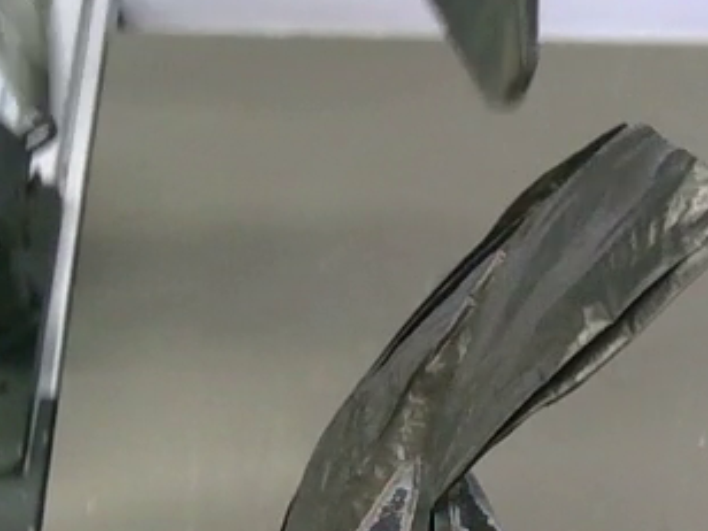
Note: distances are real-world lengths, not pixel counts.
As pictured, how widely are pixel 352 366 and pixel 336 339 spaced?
21 millimetres

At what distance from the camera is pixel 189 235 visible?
1.962 feet

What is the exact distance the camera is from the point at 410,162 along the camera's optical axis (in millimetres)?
639

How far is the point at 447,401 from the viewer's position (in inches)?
5.83

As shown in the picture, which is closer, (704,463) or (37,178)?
(704,463)

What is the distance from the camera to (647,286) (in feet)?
0.371

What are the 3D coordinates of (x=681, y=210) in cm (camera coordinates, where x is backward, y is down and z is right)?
(-11.5, -0.7, 4.3)

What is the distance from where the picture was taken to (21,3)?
145 mm

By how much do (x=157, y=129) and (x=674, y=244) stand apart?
0.571m

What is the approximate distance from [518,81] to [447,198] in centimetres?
44.4

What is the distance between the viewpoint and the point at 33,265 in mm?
560

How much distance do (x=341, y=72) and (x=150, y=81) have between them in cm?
13.6

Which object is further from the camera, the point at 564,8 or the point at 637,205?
the point at 564,8

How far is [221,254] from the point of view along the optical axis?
0.590 metres

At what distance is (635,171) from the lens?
13.1 cm

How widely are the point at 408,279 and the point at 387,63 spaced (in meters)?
0.196

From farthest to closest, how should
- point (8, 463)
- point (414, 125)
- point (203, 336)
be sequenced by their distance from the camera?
point (414, 125)
point (203, 336)
point (8, 463)

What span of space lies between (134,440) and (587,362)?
436 mm

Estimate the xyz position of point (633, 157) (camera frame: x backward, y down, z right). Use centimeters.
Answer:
(-13.4, -1.6, 4.2)

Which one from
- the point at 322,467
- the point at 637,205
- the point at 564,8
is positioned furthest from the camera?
the point at 564,8

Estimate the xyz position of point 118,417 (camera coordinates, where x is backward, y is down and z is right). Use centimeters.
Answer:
(-52.3, 8.7, -13.3)

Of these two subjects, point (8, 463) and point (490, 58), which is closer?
point (490, 58)

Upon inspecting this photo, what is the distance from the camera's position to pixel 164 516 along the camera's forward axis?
0.488 meters
